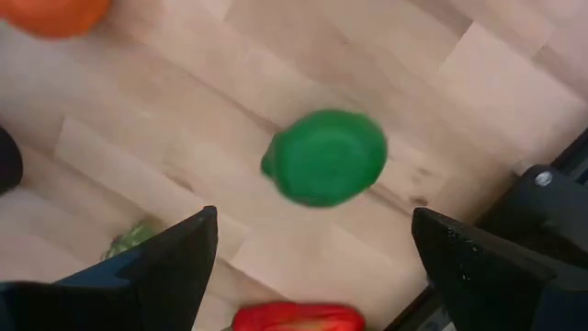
Width-wise, the lime at (x=326, y=156) comes in at 8.0 cm.
The lime at (x=326, y=156) sits 18.7 cm from the camera.
